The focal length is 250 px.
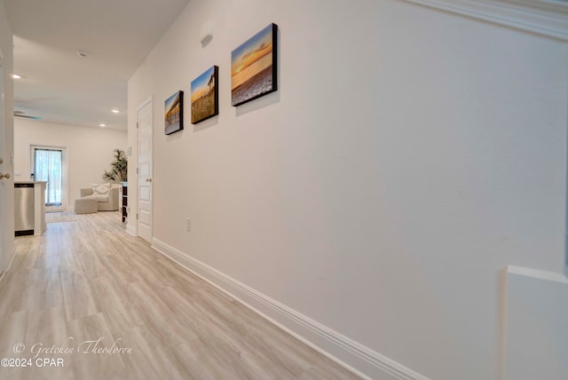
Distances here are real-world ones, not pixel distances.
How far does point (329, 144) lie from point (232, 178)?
89cm

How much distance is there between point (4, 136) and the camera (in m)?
2.27

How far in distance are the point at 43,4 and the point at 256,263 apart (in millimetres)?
3393

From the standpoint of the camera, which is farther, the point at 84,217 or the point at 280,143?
the point at 84,217

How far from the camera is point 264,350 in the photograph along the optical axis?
125 cm

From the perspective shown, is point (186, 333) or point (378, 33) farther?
point (186, 333)

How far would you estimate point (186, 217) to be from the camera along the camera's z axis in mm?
2510

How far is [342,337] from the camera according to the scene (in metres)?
1.16

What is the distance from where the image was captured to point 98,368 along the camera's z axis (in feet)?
3.64

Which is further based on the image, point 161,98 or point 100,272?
point 161,98

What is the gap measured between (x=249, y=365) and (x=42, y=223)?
4879 millimetres

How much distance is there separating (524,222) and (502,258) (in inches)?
4.9

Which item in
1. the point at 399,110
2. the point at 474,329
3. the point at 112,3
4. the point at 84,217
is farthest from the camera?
the point at 84,217

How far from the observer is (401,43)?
99 cm

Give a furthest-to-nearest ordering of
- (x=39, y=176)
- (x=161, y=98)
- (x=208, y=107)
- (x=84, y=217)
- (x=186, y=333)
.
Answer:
(x=39, y=176), (x=84, y=217), (x=161, y=98), (x=208, y=107), (x=186, y=333)

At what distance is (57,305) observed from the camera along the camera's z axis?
166 centimetres

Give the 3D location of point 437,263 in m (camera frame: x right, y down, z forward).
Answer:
(0.54, 0.26, 0.89)

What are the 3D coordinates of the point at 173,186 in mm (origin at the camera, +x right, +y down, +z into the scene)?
(-1220, -34, 2785)

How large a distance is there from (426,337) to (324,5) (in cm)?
153

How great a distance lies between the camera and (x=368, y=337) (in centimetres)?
108

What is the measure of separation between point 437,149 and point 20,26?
14.7 feet

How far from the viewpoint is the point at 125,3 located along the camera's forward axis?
100.0 inches

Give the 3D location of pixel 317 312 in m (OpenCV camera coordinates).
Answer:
(0.17, 0.62, 1.28)
